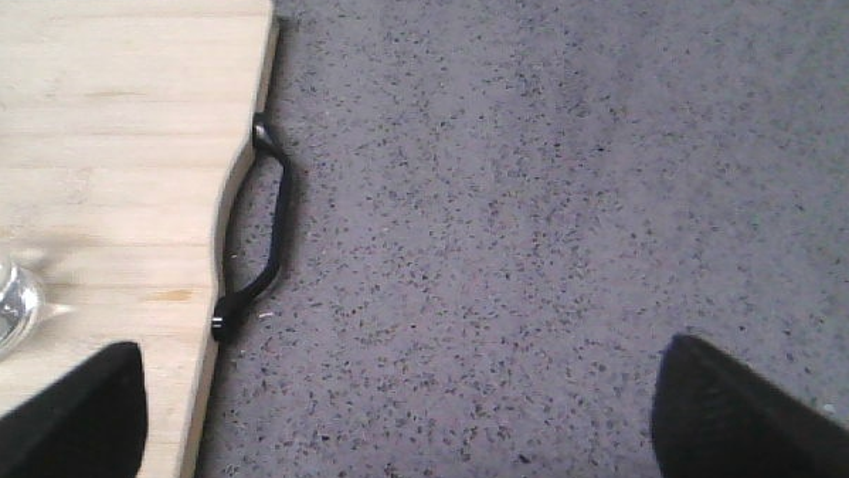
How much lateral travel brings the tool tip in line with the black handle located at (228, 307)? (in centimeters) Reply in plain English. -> The left/right displacement of the black handle located at (228, 307) relative to the tool tip is 7 centimeters left.
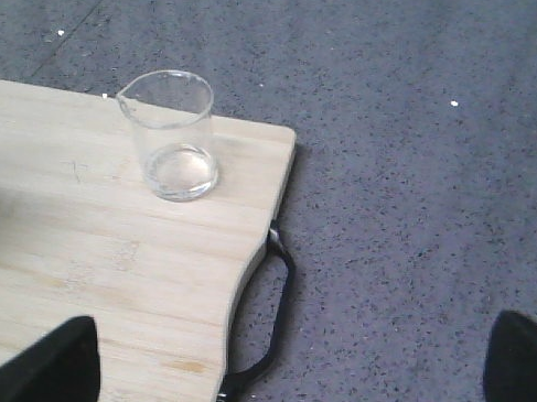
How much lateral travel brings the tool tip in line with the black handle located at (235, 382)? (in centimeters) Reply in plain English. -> The left/right displacement of the black handle located at (235, 382) relative to the tool tip is 3 centimeters left.
